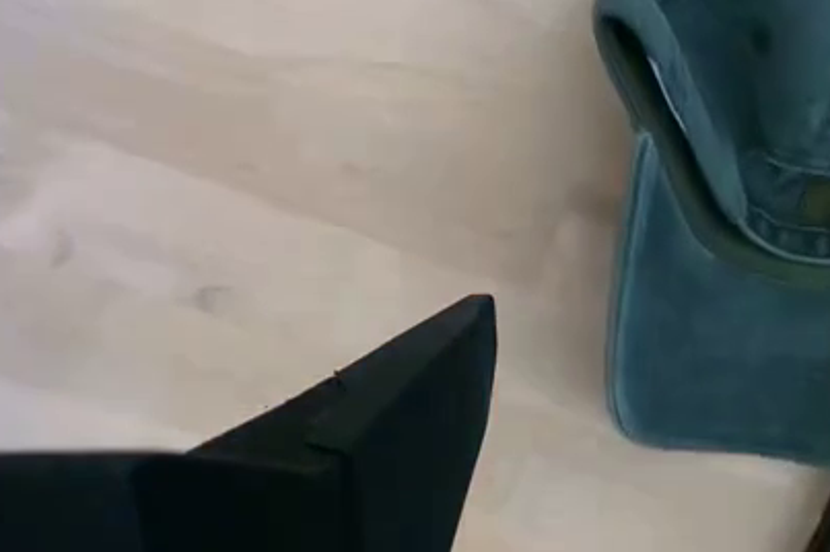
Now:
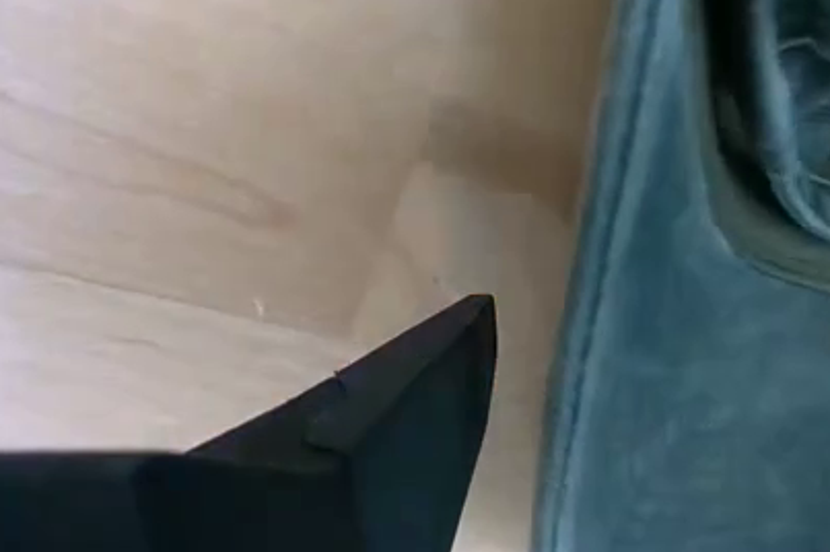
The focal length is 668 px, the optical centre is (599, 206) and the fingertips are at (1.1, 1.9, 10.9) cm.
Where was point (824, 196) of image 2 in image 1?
[782, 234]
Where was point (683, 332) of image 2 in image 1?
[687, 298]
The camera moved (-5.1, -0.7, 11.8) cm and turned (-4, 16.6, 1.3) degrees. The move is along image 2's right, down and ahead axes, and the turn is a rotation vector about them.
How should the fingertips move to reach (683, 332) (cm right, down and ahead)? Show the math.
In image 1: (687, 298)
Lens distortion: small
Corrected for the turn = (687, 298) rotated by (4, -16.6, -1.3) degrees = (494, 251)
Shift in x = 494 − 683 = -189 px
Pixels from centre = 494 − 599 = -105 px
Depth = (focal length × move right − pixels from centre × move ahead) / shift = (668 × (-5.1) − (-105) × 11.8) / (-189) = (-3406.8 − (-1239)) / (-189) = -2167.8 / (-189) = 11.5 cm
Right of the camera = (x − centre x) × depth / focal length = (683 − 599) × 11.5 / 668 = 1.4 cm
Down from the camera = (y − centre y) × depth / focal length = (332 − 206) × 11.5 / 668 = 2.2 cm
Offset = (right, down, depth) − fingertips = (1.4, 2.2, 11.5) − (1.1, 1.9, 10.9) = (0.3, 0.3, 0.6) cm
Between the fingers? yes
